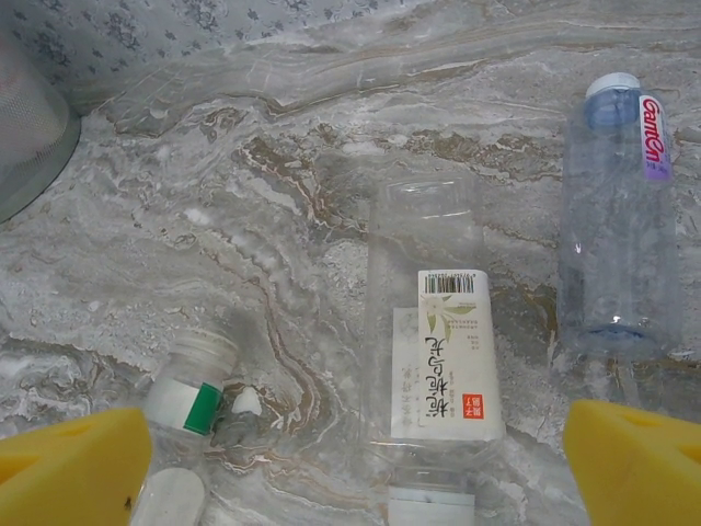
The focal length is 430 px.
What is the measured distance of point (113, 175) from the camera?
444mm

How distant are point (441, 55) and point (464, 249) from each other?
211mm

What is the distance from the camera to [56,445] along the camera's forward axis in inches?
2.90

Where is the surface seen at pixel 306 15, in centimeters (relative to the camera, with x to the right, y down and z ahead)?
(-5.3, -28.8, 49.4)

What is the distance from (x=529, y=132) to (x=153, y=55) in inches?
19.32

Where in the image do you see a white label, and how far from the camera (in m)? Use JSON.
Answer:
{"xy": [438, 362], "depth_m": 0.208}

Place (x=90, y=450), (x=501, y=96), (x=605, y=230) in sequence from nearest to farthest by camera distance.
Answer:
(x=90, y=450), (x=605, y=230), (x=501, y=96)

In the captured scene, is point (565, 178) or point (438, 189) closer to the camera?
point (565, 178)

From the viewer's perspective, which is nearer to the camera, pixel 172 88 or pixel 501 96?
pixel 501 96

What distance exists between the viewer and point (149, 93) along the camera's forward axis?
0.504 meters

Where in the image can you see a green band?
[202,411]

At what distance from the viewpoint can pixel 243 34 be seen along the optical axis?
51.8cm

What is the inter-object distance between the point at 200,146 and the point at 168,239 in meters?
0.110

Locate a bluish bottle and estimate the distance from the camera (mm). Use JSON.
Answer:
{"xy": [619, 219], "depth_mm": 219}

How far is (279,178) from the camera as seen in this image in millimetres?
373

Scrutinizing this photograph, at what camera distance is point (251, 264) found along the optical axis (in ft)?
1.099

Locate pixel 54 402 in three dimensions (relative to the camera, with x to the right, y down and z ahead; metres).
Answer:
(-0.227, 0.106, 0.322)

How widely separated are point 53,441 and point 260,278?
252 mm

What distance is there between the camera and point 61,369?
0.336 meters

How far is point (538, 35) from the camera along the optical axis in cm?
37.2
